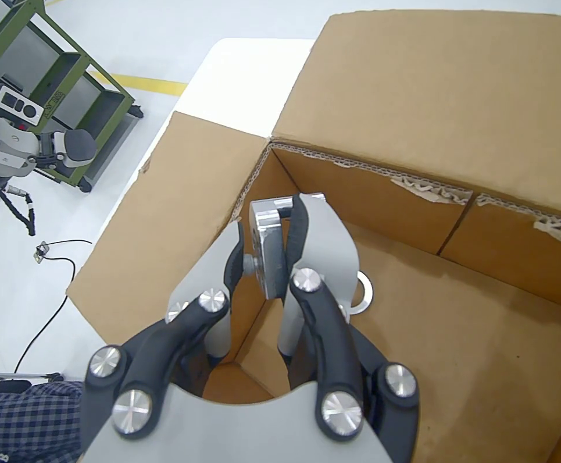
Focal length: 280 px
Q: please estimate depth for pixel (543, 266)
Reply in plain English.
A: I'd estimate 20.5 cm.
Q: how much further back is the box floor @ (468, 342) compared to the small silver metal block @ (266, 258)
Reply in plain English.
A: It's 15.0 cm deeper.
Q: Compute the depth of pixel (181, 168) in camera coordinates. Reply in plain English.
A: Roughly 25.4 cm.
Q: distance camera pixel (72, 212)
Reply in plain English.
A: Maybe 158.3 cm.
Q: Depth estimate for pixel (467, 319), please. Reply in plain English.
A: Approximately 27.9 cm.
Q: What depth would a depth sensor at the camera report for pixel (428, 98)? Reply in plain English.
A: Somewhere near 18.0 cm.
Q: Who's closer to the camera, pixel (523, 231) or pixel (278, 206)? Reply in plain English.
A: Pixel (278, 206), it seems.
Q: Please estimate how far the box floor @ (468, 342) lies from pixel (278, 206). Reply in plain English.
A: Looks like 25.7 cm.
